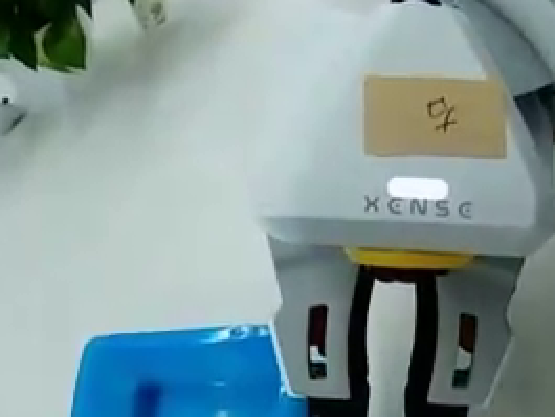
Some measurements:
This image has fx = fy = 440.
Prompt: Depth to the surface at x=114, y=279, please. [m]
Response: 0.321 metres

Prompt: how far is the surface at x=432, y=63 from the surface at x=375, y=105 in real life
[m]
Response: 0.013 metres

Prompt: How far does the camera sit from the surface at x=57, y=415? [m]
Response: 0.251 metres

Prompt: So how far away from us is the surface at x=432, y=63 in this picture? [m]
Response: 0.072 metres

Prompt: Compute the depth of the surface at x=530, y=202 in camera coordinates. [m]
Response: 0.065 metres

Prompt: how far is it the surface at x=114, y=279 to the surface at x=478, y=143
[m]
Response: 0.306 metres

